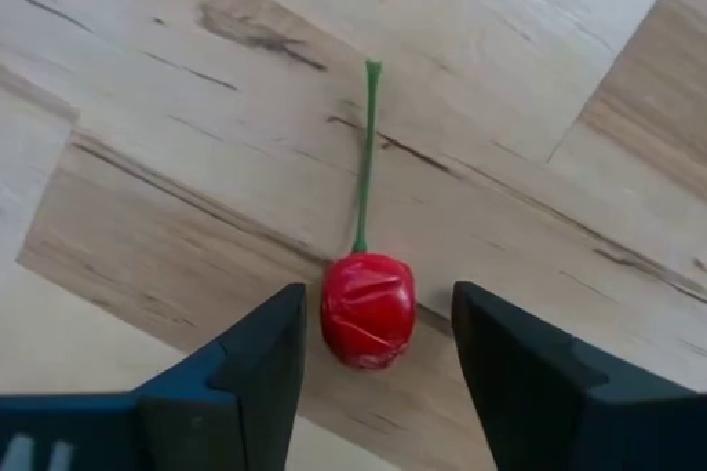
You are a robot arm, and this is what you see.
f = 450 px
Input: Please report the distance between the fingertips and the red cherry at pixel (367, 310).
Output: 0.4 in
